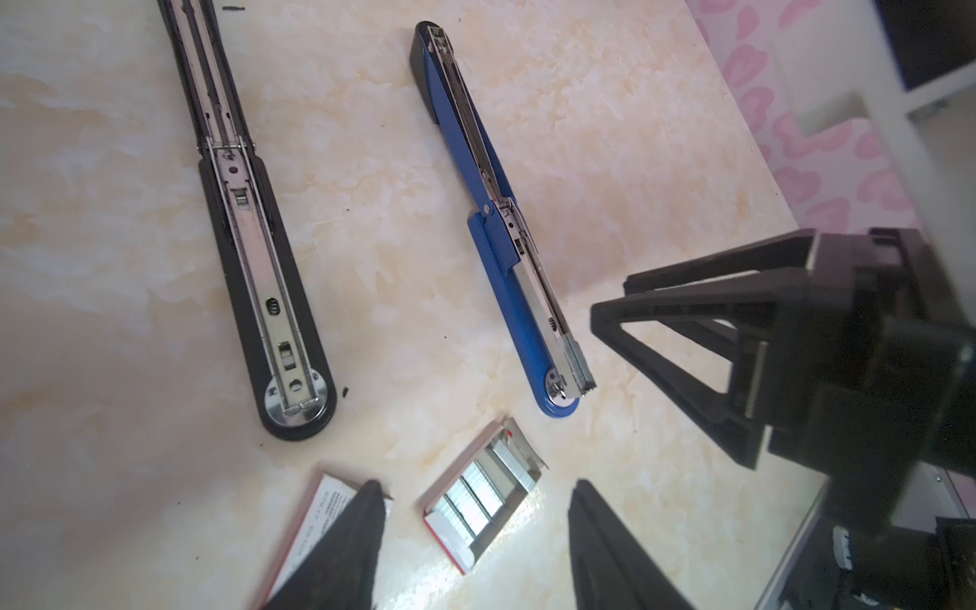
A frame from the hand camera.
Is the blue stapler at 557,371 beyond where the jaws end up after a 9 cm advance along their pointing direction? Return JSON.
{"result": true}

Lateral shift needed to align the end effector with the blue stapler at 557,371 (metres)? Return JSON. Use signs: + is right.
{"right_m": 0.057}

